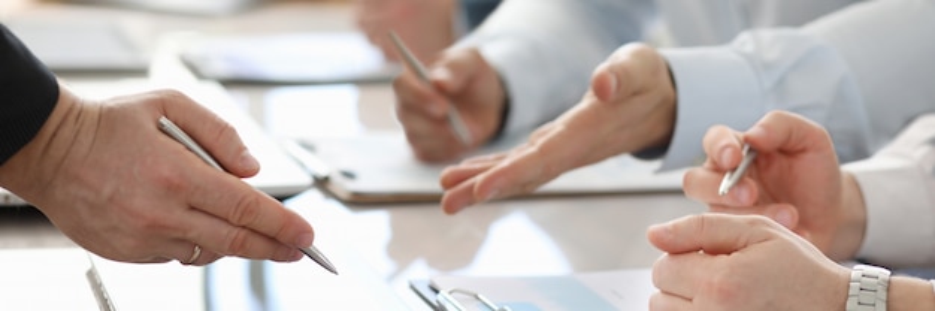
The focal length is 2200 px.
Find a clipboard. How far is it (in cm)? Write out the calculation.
Location: (421, 180)
Edges: (287, 150), (681, 180)
Span in pixels = √((681 − 287)² + (180 − 150)²) = 395 px
Physical span ≈ 28.4 cm
Distance = focal length × physical span ÷ span in pixels = 2200 × 28.4 ÷ 395 = 158.2 cm
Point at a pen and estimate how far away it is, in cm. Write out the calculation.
Location: (215, 165)
Edges: (160, 117), (336, 272)
Span in pixels = √((336 − 160)² + (272 − 117)²) = 235 px
Physical span ≈ 12.8 cm
Distance = focal length × physical span ÷ span in pixels = 2200 × 12.8 ÷ 235 = 119.8 cm
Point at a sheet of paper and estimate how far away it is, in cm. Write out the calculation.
Location: (290, 59)
Edges: (182, 56), (398, 66)
Span in pixels = √((398 − 182)² + (66 − 56)²) = 216 px
Physical span ≈ 20.6 cm
Distance = focal length × physical span ÷ span in pixels = 2200 × 20.6 ÷ 216 = 209.8 cm
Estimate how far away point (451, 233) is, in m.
1.441
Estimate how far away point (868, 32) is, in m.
1.583
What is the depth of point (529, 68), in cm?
181.1
